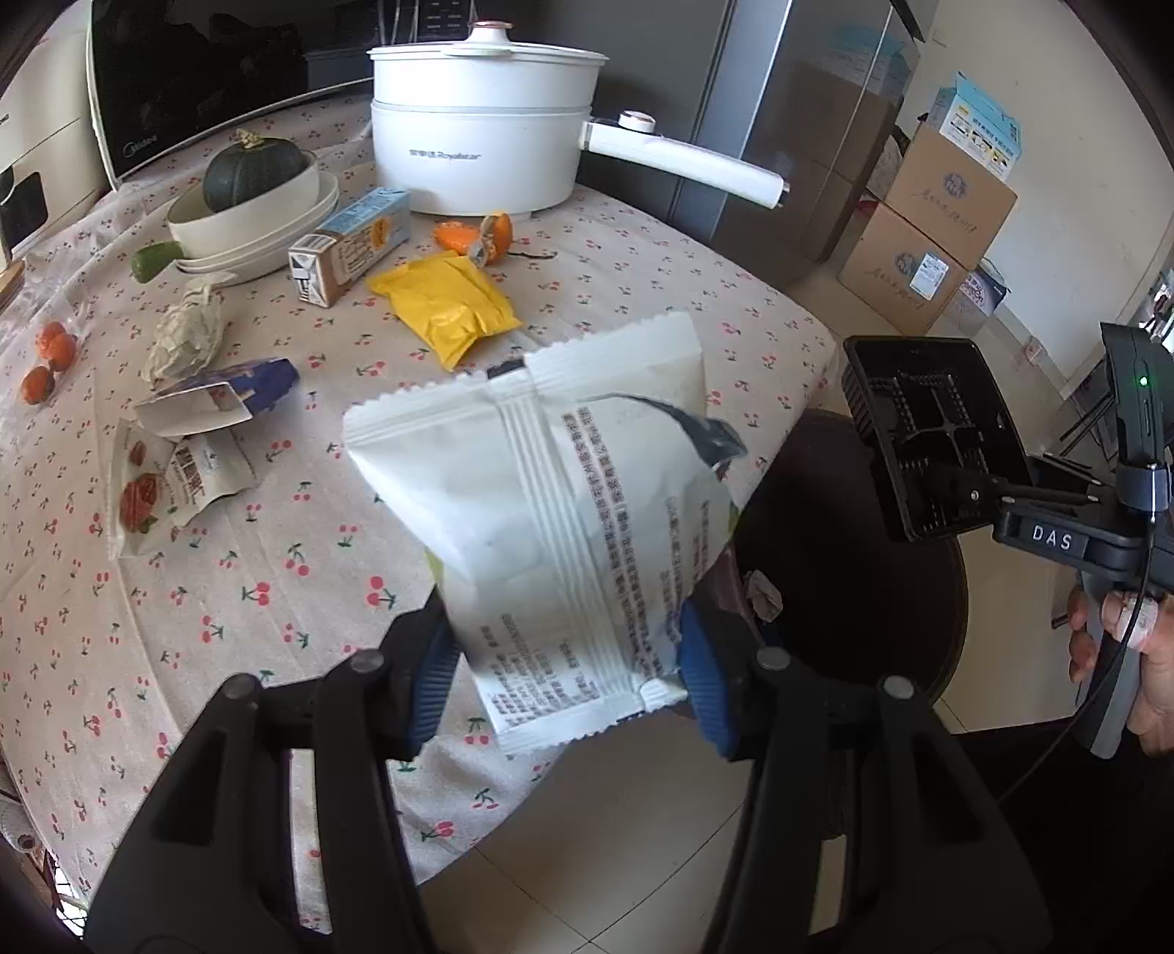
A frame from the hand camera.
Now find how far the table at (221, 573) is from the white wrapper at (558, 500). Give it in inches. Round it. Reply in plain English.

Somewhere around 8 inches.

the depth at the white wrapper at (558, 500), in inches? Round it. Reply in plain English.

Close to 3 inches.

